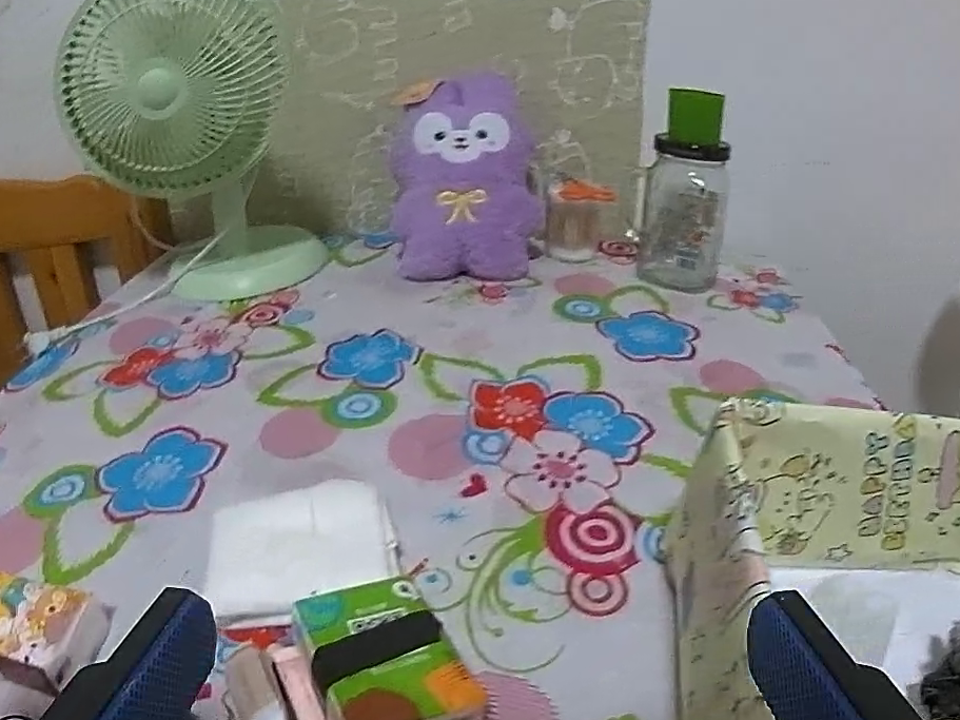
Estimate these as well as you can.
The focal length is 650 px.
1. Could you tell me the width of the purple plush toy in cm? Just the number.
12.8
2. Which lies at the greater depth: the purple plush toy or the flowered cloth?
purple plush toy
